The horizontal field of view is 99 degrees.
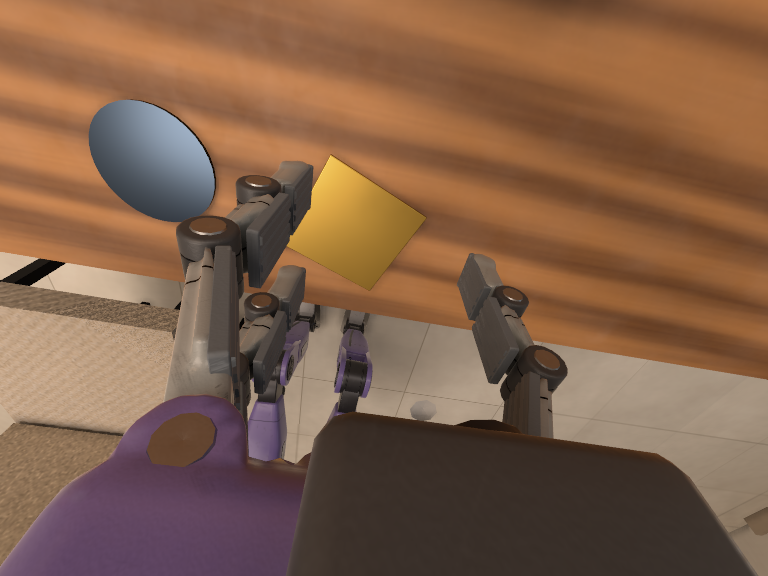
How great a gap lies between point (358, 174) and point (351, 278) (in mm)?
96

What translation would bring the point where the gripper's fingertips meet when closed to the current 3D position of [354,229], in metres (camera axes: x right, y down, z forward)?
(-0.026, -0.042, 0.122)

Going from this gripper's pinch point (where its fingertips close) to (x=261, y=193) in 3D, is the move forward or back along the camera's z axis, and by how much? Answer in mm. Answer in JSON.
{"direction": "back", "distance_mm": 45}

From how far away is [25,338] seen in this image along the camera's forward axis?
0.723 m

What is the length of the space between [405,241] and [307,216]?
0.085 m

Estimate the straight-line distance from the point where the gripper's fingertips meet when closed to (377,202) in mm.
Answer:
124

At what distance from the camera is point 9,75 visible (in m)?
0.220

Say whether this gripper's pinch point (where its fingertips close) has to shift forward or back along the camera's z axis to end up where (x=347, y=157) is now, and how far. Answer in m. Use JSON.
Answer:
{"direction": "forward", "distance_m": 0.091}

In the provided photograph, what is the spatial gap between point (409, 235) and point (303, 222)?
9.0cm

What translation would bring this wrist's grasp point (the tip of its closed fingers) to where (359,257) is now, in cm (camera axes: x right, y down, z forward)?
(-2.3, -2.0, 13.7)

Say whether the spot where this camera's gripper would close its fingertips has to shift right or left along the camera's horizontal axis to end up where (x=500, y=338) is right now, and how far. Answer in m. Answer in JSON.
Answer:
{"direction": "right", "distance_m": 0.041}

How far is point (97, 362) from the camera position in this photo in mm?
763

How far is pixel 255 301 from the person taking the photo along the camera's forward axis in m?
0.143

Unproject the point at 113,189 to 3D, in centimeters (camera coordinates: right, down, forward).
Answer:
(-21.6, -7.9, 26.1)

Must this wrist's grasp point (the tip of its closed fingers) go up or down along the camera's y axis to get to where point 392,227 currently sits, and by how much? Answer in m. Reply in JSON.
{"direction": "up", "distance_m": 0.043}

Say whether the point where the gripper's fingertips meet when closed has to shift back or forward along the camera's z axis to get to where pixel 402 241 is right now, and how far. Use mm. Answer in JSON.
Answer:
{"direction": "forward", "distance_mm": 127}

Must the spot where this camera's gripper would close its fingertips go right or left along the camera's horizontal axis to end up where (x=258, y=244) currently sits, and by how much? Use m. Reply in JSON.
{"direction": "left", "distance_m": 0.036}

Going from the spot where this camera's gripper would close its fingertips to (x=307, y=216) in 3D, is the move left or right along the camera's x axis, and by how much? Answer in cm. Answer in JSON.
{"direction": "left", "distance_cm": 6.5}

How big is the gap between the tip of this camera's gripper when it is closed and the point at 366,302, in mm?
173

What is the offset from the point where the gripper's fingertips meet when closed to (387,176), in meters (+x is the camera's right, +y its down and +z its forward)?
(0.001, -0.079, 0.099)
